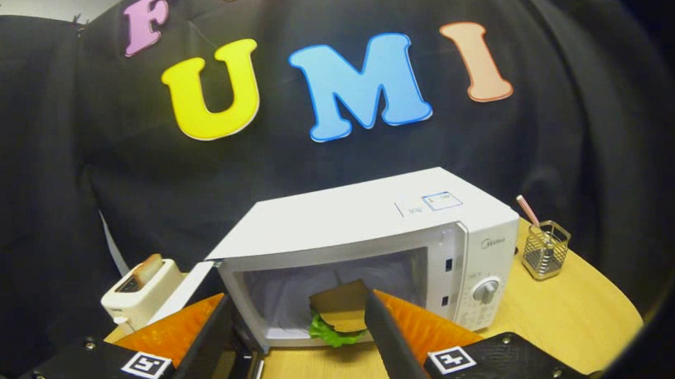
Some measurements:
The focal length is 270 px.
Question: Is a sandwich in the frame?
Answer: yes

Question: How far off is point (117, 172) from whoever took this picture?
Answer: 722 millimeters

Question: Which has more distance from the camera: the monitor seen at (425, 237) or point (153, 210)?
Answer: not found

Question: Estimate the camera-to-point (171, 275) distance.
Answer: 478 millimeters

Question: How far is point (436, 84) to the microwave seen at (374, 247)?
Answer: 609 millimeters

